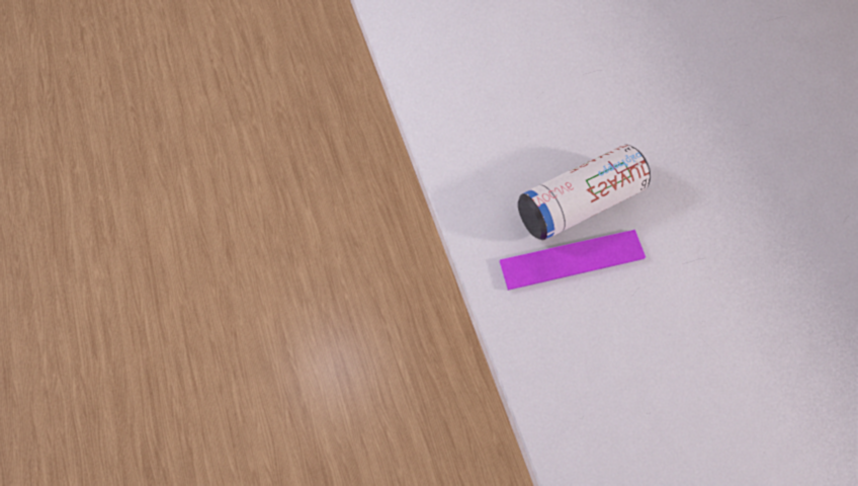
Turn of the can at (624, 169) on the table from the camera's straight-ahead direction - 61 deg
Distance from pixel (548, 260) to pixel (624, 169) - 0.12 m
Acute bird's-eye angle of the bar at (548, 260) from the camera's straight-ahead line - 75 deg
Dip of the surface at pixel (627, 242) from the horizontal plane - 0 deg
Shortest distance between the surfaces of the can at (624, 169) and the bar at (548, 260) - 0.01 m
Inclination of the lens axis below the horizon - 69 deg
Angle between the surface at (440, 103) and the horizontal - 0 deg
